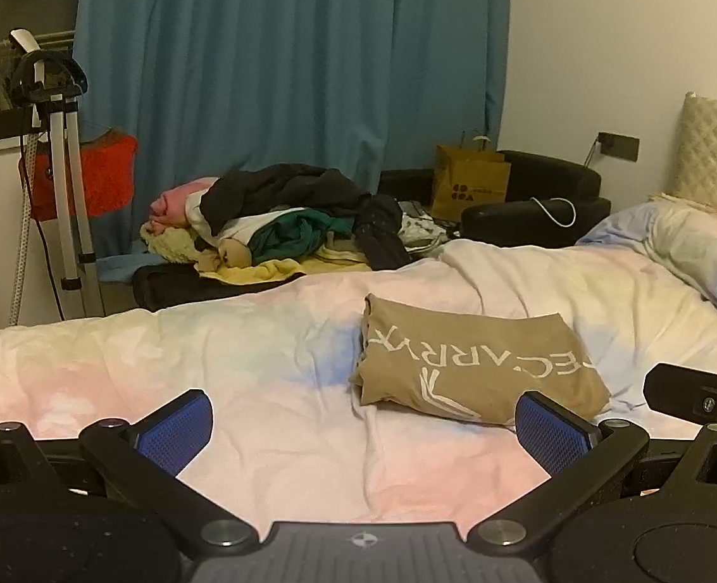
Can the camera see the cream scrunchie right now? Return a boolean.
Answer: False
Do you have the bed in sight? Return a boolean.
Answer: True
